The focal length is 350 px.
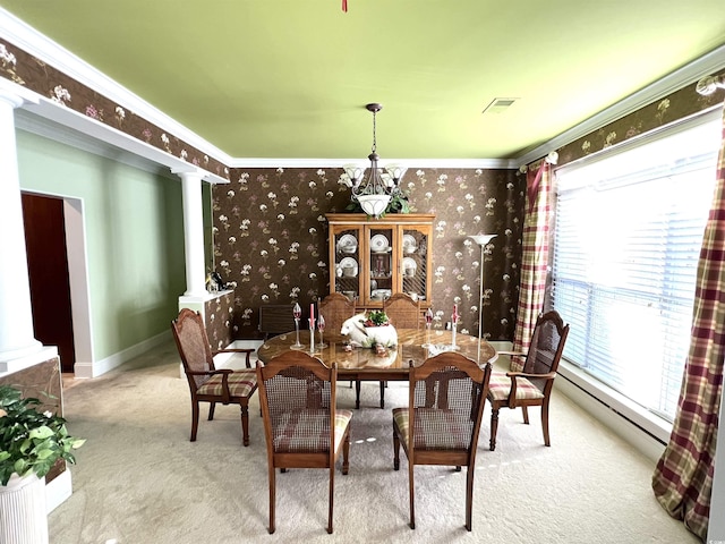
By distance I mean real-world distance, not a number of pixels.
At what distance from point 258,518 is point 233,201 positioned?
11.8 feet

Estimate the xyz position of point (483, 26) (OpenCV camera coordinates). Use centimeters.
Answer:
(59, -120, 172)

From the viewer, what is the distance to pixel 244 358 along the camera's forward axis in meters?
4.36

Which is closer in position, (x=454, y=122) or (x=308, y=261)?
(x=454, y=122)

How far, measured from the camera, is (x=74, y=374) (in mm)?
3840

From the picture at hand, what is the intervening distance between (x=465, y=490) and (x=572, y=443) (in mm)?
1015

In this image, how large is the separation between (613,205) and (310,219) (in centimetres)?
318

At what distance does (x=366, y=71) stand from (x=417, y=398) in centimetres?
191

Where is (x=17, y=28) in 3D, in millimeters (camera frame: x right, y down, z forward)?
(-1702, -1199, 1736)

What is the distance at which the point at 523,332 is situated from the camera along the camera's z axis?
3898 mm

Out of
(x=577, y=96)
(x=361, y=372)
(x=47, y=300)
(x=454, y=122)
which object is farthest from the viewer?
(x=47, y=300)

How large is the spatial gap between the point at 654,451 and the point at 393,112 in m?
3.02

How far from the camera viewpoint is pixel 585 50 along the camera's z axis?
1.92 m

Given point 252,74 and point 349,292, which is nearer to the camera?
point 252,74

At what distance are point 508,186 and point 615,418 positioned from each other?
2827 millimetres

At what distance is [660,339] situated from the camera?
248 cm

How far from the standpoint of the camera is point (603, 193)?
3088 millimetres

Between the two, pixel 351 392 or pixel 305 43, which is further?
pixel 351 392

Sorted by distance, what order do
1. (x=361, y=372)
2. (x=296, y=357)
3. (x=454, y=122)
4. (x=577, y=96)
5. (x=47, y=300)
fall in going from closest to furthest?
(x=296, y=357) → (x=361, y=372) → (x=577, y=96) → (x=454, y=122) → (x=47, y=300)

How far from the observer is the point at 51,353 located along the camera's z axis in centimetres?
195

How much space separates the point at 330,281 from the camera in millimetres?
4242

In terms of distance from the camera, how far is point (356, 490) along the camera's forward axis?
2064mm

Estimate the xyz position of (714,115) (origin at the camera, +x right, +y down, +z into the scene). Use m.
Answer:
(2.03, -0.91, 2.03)
